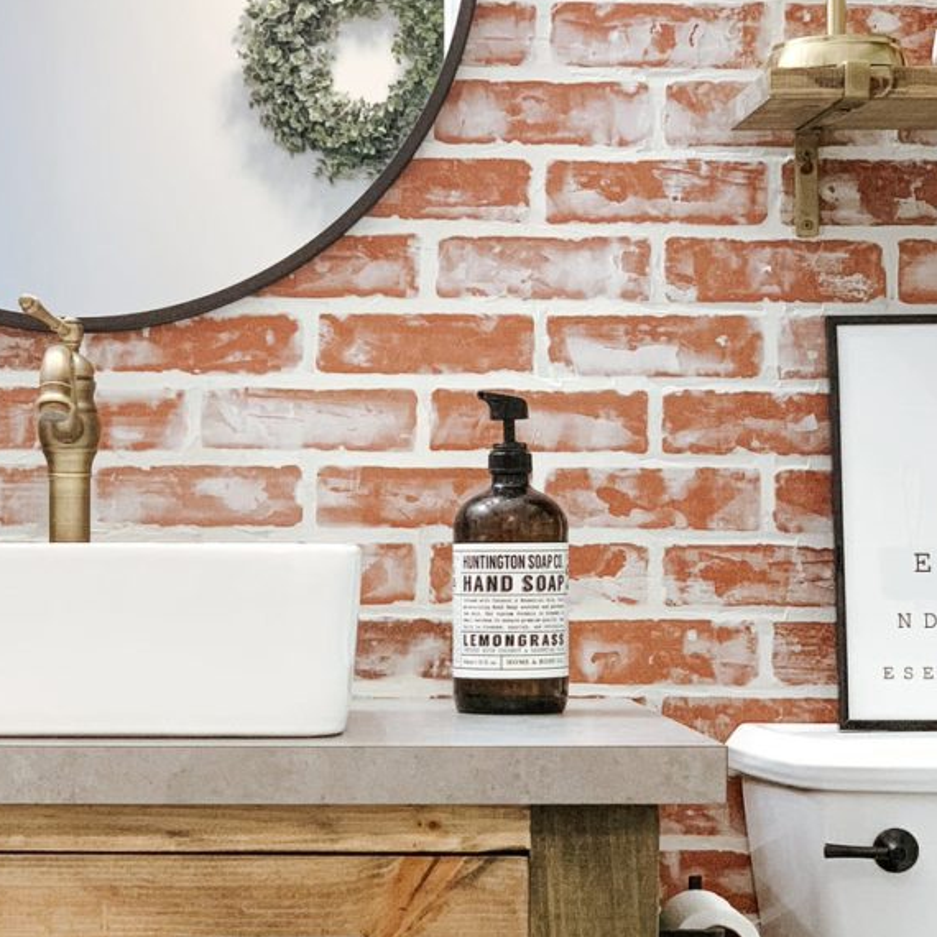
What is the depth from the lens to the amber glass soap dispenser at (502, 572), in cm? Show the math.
Edges: (510, 392), (508, 714)
Actual span parallel to the image plane ≈ 27.1 cm
Apparent span = sqrt((510 - 508)^2 + (714 - 392)^2) = 322 px
Focal length ≈ 1680 px
Depth = focal length * actual span / apparent span = 1680 * 27.1 / 322 = 141.4 cm
